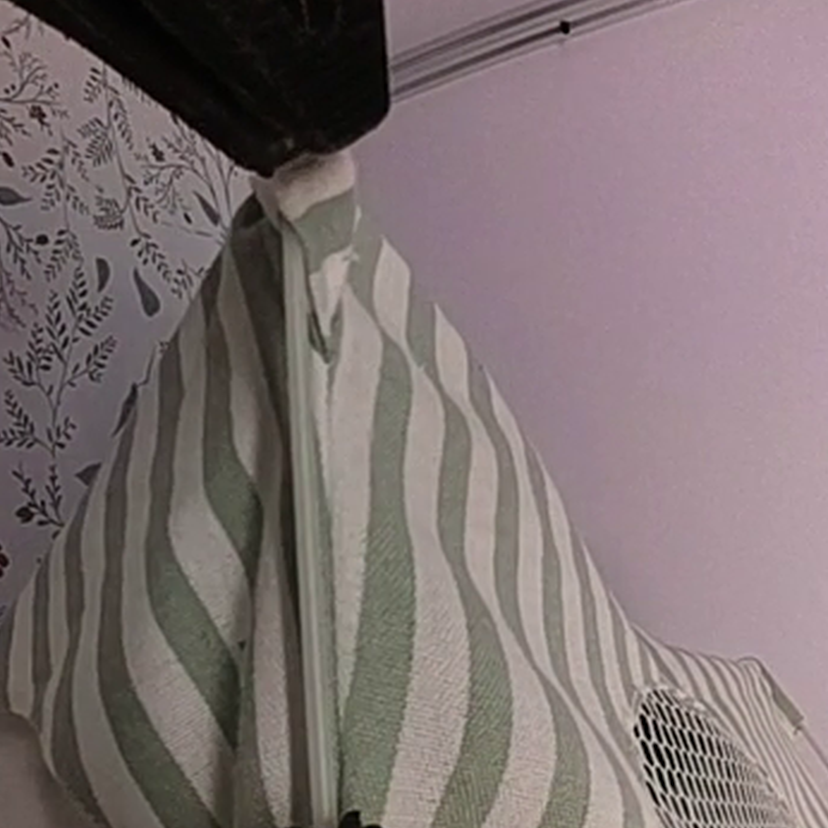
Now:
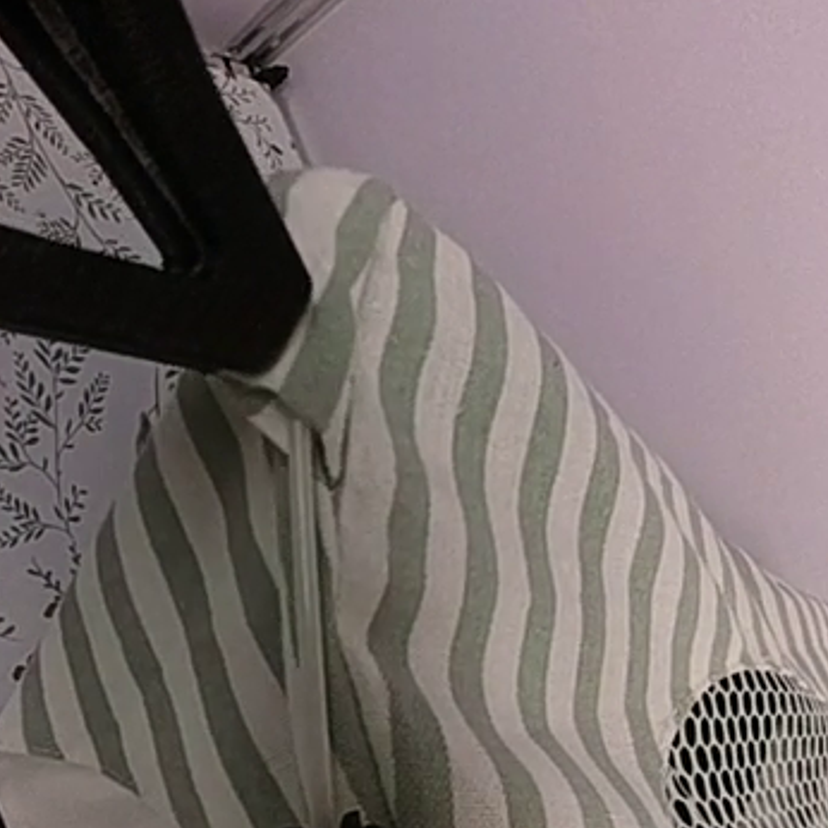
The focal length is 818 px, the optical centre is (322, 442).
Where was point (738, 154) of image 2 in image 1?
[676, 327]
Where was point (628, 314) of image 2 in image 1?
[548, 436]
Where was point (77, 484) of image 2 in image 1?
[70, 418]
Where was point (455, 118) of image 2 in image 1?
[447, 237]
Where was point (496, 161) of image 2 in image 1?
[471, 282]
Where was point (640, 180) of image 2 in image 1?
[588, 329]
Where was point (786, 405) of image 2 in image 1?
[665, 541]
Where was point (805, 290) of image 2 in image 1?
[703, 450]
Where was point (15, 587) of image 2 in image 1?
out of view
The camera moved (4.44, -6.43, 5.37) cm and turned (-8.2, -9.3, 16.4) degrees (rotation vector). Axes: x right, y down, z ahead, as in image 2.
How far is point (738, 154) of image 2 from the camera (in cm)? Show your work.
Same point in image 1: (676, 327)
Lens distortion: too large to triangulate
Estimated depth ~ 43.8 cm
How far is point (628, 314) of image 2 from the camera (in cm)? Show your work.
Same point in image 1: (548, 436)
Lens distortion: too large to triangulate
Estimated depth ~ 49.9 cm
